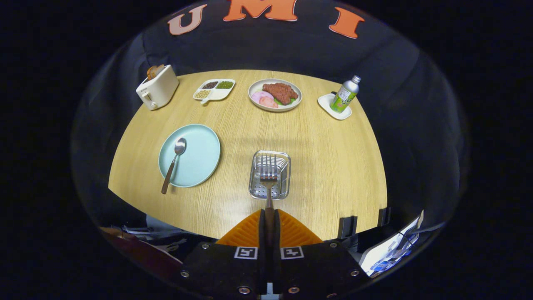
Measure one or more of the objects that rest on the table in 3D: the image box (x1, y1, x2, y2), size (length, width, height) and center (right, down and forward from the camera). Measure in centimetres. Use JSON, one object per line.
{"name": "light blue plate", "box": [158, 124, 220, 188], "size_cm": [21.1, 20.5, 1.5], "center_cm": [-22.9, 1.0, 34.6]}

